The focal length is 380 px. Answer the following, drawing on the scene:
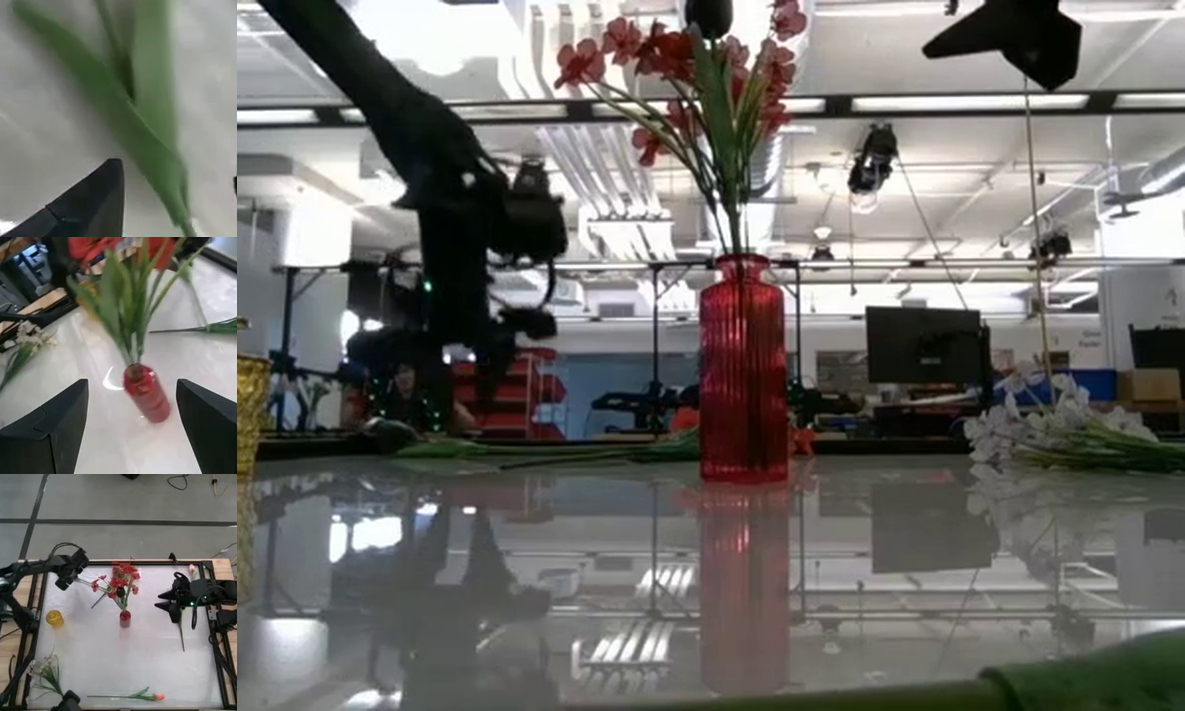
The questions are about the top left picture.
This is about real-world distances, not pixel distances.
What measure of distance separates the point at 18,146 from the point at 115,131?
0.036 meters

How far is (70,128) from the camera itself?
0.469 feet

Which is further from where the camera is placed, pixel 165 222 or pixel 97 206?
pixel 165 222

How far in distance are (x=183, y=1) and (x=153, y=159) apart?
6.3 cm

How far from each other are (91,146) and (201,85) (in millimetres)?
49

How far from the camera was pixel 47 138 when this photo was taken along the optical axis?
0.142 m

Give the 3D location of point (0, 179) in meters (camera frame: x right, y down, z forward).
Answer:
(-0.042, 0.022, 0.140)

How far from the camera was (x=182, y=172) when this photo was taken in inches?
5.92

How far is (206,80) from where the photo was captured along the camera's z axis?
0.151m

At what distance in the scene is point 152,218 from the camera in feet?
0.495

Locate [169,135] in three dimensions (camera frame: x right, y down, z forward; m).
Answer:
(0.020, 0.006, 0.148)

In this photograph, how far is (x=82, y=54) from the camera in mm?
140

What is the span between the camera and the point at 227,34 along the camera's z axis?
151 millimetres

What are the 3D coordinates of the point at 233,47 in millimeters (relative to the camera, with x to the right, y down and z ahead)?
(47, -29, 152)

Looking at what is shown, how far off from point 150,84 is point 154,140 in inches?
0.85

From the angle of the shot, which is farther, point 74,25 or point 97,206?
point 74,25

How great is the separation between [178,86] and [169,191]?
4.1cm

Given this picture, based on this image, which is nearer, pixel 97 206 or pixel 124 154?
pixel 97 206

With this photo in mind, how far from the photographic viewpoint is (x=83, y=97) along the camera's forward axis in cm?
14.3

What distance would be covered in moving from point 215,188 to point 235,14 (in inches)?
2.80

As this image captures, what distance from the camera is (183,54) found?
14.8 centimetres
